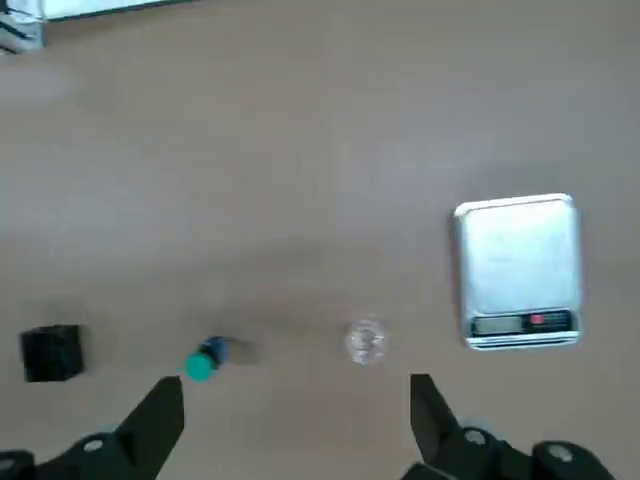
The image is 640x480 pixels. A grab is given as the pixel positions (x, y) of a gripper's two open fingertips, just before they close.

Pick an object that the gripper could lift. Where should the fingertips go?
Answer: [[192, 343], [222, 374]]

